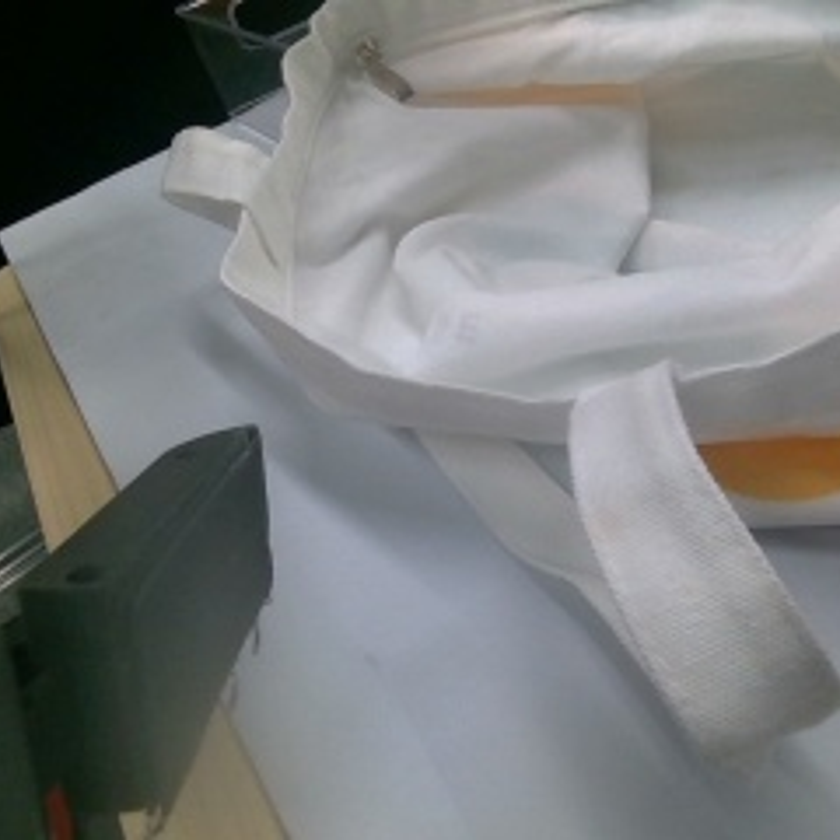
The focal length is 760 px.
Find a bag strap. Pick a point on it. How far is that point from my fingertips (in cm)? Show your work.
Where the fingertips would meet: pixel (549, 463), depth ~ 11.2 cm
Bag strap: pixel (645, 540), depth ~ 12.4 cm
Forward = object depth - fingertip depth = 12.4 - 11.2 = 1.2 cm
Right of the fingertips ~ 1.7 cm
Down from the fingertips ~ 1.3 cm
Total distance = sqrt(forward**2 + right**2 + down**2) = sqrt(1.2**2 + 1.7**2 + 1.3**2) = 2.5 cm
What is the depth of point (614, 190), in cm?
30.2
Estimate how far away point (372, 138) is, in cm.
30.0
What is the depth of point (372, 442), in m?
0.26
